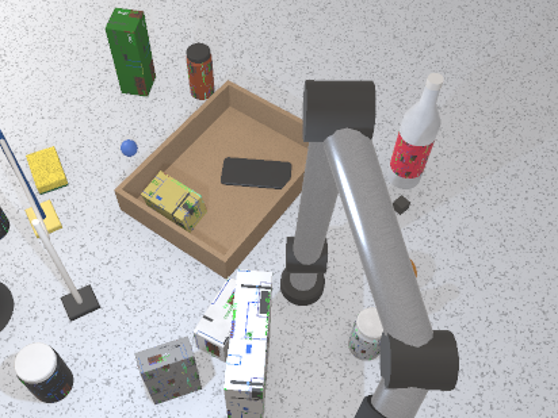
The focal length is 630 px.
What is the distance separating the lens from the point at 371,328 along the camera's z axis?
112.8 cm

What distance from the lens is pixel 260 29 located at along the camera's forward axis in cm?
173.5

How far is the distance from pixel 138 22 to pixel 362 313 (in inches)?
32.43

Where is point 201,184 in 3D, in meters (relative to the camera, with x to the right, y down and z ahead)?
(-0.179, -0.055, 1.435)

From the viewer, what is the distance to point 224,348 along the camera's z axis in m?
1.144

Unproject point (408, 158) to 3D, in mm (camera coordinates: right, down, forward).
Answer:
(272, -104, 1361)

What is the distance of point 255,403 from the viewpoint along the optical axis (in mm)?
936

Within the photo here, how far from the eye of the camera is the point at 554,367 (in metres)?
1.220

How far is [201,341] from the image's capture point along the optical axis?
1.172 meters

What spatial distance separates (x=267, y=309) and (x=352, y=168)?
344mm

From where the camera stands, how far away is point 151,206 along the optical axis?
4.456ft

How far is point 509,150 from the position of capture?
151.8 centimetres

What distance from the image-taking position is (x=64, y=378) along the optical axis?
111.0cm

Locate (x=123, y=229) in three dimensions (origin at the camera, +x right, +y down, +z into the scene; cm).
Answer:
(-34.1, 4.5, 136.5)
